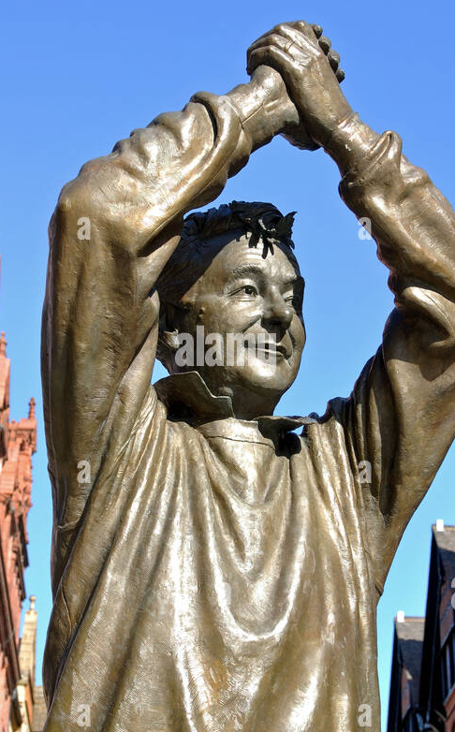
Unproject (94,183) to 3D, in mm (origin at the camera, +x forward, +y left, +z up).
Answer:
(3721, 306, 420)

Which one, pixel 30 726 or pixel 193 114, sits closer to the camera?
pixel 193 114

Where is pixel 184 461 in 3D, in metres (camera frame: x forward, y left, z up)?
(4.03, 0.11, -0.24)

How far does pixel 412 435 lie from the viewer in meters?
4.10

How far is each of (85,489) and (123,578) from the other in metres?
0.26

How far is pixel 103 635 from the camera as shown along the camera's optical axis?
3714 mm

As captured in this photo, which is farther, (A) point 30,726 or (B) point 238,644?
(A) point 30,726

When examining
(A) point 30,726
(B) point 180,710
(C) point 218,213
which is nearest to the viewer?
(B) point 180,710

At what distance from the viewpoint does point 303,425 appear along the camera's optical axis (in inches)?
166

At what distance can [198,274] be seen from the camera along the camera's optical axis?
4.23 m

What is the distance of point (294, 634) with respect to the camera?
3814 mm

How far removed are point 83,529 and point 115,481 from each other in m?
0.14

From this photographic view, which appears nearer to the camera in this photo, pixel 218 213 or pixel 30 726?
pixel 218 213

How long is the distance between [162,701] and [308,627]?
1.40 ft

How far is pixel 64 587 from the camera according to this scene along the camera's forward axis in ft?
12.6

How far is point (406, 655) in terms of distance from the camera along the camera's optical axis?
63.7 meters

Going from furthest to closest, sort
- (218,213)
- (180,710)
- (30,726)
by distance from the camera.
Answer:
(30,726) > (218,213) > (180,710)

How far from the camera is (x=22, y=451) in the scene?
205 feet

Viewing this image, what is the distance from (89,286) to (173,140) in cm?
41

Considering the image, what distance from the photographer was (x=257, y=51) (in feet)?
13.5

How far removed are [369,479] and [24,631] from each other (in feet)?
252

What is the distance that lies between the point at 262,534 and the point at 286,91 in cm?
111

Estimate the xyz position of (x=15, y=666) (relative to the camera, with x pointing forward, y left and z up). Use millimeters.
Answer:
(59460, 7825, -11072)
